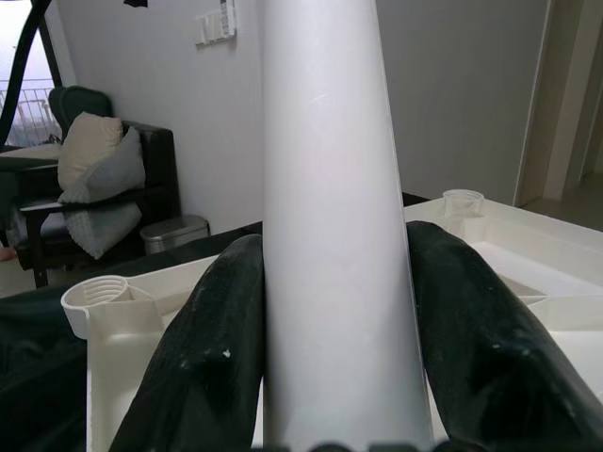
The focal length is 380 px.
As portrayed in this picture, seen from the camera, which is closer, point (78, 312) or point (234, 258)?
point (234, 258)

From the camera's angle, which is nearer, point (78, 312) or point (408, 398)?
point (408, 398)

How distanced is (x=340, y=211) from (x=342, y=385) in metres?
0.034

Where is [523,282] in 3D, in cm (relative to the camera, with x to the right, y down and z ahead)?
(25.0, 6.9, 43.2)

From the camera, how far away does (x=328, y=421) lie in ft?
0.228

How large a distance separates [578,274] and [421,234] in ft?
1.513

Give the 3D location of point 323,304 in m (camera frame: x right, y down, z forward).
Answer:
(0.004, 0.016, 0.075)

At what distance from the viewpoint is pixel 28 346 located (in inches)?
14.78

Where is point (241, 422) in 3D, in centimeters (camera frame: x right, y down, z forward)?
(-1.0, 3.3, 6.2)

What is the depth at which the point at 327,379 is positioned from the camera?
0.072 m

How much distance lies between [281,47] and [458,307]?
0.227ft

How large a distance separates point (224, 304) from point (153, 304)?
13.60 inches

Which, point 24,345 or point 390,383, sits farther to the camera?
point 24,345

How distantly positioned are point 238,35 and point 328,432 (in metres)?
1.161

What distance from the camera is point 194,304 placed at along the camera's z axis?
6.6 cm

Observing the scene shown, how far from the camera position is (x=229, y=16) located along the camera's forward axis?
3.432 feet

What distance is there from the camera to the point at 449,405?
63mm

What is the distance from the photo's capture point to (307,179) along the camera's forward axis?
8.1 cm

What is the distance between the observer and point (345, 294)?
0.075 metres

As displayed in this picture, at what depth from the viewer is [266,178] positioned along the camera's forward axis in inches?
3.50

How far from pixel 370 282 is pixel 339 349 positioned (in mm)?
14
